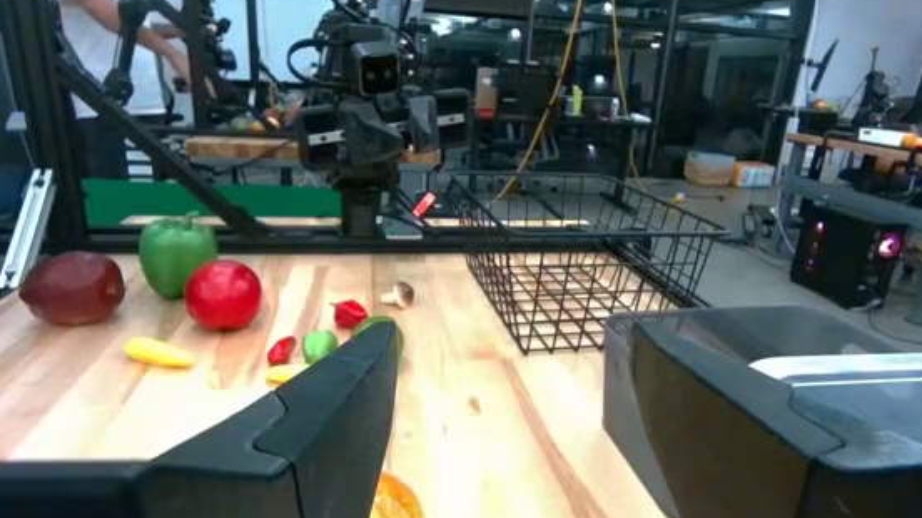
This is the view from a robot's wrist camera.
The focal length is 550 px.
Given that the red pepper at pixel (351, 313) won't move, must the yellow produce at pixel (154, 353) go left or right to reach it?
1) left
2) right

2)

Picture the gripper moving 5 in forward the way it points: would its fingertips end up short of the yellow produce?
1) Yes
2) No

1)

